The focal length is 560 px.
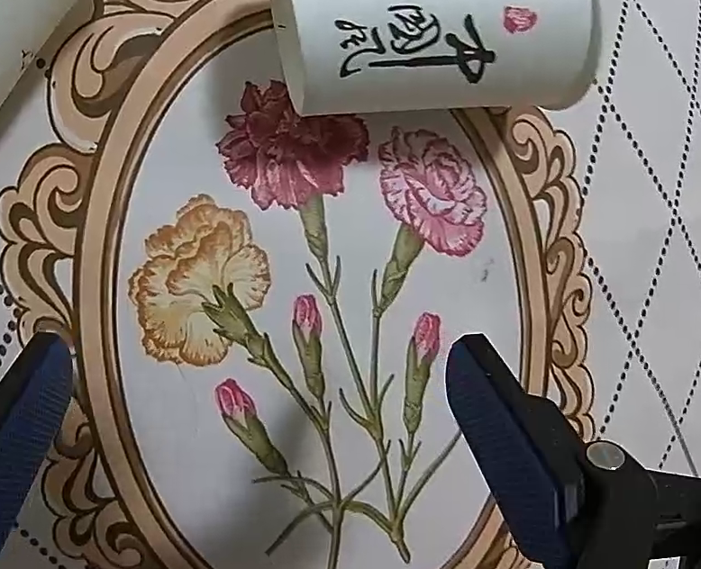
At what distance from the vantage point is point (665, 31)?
0.23 meters

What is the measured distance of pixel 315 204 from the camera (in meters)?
0.18

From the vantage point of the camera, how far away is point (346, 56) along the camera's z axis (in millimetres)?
133

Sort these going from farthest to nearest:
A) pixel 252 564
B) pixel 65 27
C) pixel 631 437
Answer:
1. pixel 631 437
2. pixel 252 564
3. pixel 65 27

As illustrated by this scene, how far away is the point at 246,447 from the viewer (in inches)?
7.23

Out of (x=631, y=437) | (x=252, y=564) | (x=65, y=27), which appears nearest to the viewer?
(x=65, y=27)

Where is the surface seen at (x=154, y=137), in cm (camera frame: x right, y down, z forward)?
(-6.3, -4.7, 16.7)

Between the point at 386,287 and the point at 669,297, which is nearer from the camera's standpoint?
the point at 386,287

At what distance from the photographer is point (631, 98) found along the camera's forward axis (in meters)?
0.22

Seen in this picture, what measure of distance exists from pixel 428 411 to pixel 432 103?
0.11 meters

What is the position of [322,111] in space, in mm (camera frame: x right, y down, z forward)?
(-8, -50, 155)

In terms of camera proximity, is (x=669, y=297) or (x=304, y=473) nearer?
(x=304, y=473)

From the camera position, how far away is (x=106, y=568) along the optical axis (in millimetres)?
173

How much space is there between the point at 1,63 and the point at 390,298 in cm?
14.4

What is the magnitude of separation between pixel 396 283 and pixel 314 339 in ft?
0.11

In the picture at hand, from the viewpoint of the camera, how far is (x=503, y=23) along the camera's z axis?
0.13 m

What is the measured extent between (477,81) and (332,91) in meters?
0.04

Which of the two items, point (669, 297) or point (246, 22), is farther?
point (669, 297)

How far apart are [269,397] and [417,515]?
0.256 feet

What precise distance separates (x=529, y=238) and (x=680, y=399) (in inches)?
5.21

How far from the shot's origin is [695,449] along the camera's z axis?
25.2cm

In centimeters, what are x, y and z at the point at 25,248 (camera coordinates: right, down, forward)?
(-10.4, -0.9, 15.8)

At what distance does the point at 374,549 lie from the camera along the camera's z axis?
0.657ft
